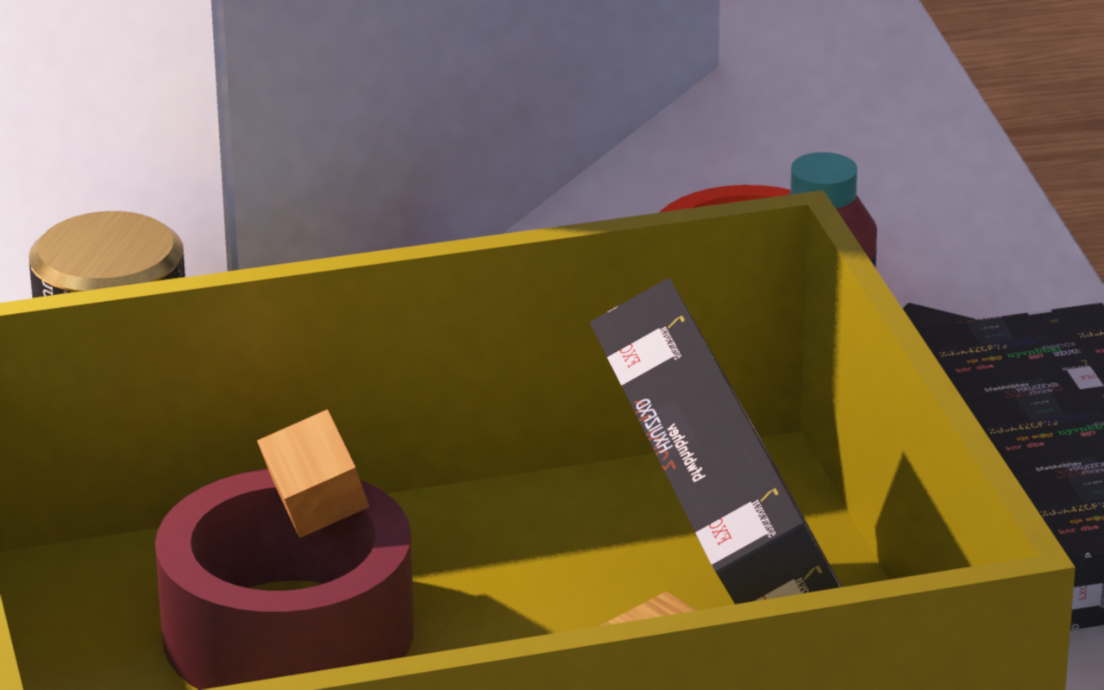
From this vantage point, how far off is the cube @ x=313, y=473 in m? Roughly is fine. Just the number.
1.6
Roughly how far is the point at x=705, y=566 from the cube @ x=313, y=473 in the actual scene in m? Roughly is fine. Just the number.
0.2
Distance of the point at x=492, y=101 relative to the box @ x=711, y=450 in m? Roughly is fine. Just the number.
0.4
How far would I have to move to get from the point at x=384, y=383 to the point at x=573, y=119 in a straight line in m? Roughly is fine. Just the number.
0.3
